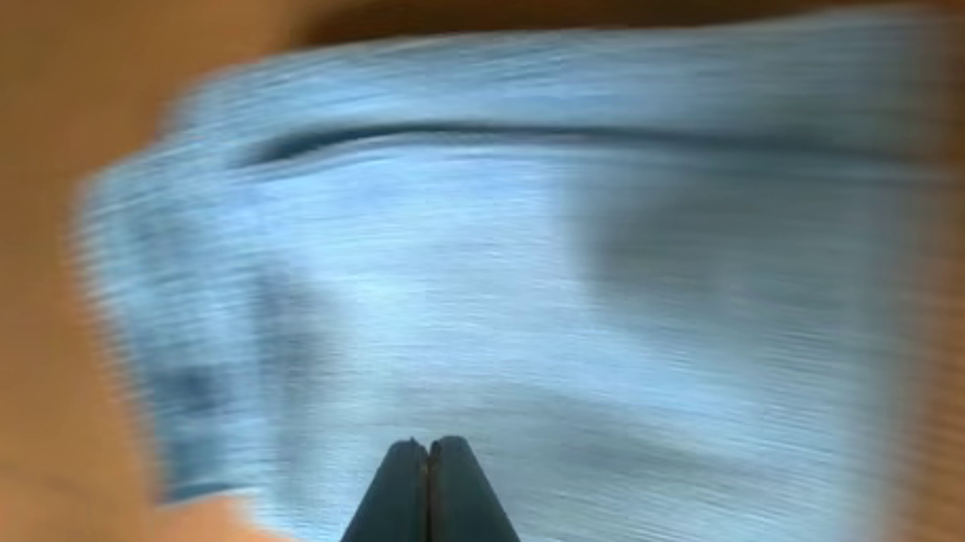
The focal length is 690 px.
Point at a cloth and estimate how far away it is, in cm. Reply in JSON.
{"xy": [549, 244], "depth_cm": 15.1}
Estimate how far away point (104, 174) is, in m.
0.197
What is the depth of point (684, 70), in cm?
13.2
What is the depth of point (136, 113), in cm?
18.7
